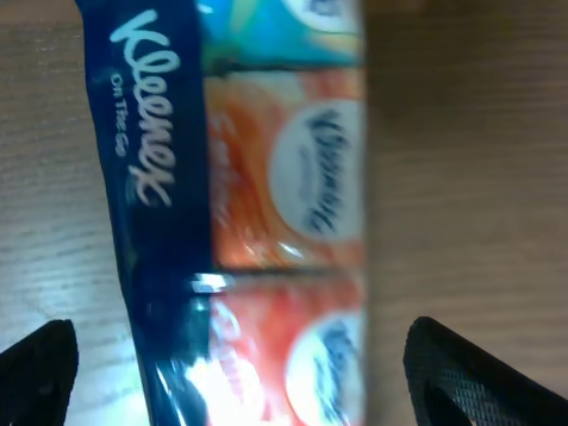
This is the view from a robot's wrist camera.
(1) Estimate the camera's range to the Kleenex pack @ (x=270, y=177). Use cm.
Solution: 9.6
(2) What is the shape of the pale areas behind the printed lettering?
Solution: Rounded, roughly oval
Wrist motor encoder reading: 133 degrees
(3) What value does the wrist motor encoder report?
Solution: The wrist motor encoder reports 133 degrees.
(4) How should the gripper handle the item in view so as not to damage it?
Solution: Grip its sides gently, without crushing
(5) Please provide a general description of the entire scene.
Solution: A Kleenex On The Go multipack lies on a brown wooden surface, with blue, orange and red sections visible beside a dark blue strip. Two dark gripper fingers appear at the lower corners. Parts of the image are blurred, and light reflects from the glossy wrapping and the surface.
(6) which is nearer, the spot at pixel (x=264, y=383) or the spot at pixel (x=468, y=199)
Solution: spot at pixel (x=264, y=383)
